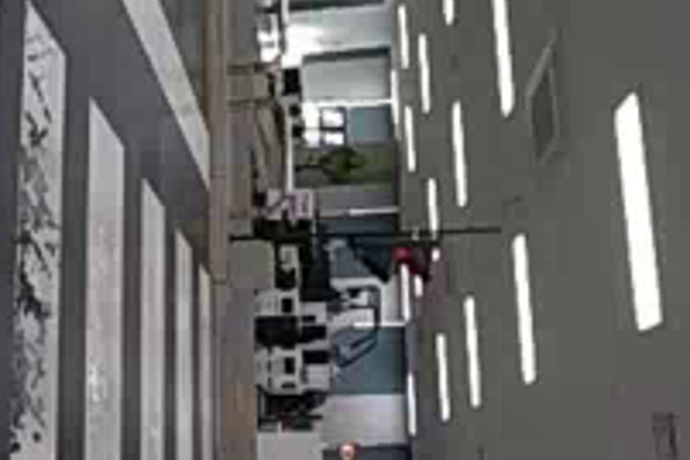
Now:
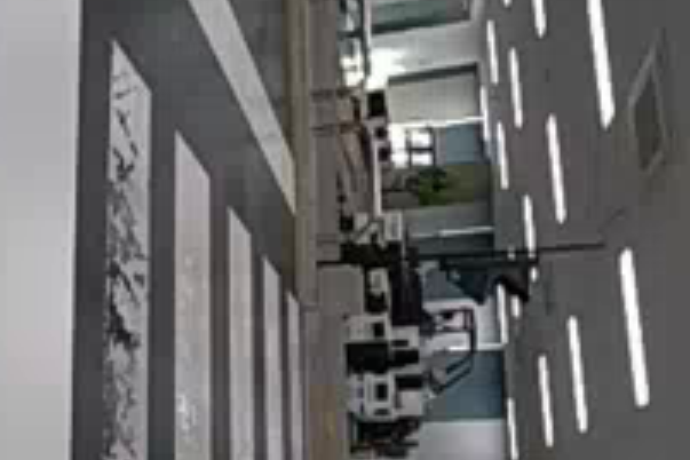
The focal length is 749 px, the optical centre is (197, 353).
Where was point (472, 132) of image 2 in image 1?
[382, 114]
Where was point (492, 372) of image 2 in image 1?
[394, 348]
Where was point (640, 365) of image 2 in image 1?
[528, 344]
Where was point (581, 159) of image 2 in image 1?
[482, 146]
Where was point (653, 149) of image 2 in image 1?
[548, 139]
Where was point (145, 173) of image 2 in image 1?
[59, 140]
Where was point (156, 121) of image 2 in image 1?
[70, 89]
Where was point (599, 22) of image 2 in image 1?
[502, 14]
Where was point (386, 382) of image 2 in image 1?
[294, 357]
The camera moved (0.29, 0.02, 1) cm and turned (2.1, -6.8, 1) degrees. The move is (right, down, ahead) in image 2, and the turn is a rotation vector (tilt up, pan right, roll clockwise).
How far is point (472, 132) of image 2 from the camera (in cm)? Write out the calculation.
In image 1: (382, 114)
Lens distortion: small
With the camera's turn undone = (382, 114) rotated by (-2.1, 6.8, -1) degrees = (473, 132)
Disparity in x = 473 - 472 = 1 px, too small to triangulate
Estimated depth ~ 1368.8 cm
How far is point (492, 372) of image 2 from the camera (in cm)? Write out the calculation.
In image 1: (394, 348)
Lens distortion: small
With the camera's turn undone = (394, 348) rotated by (-2.1, 6.8, -1) degrees = (493, 371)
Disparity in x = 493 - 492 = 1 px, too small to triangulate
Estimated depth ~ 1354.5 cm
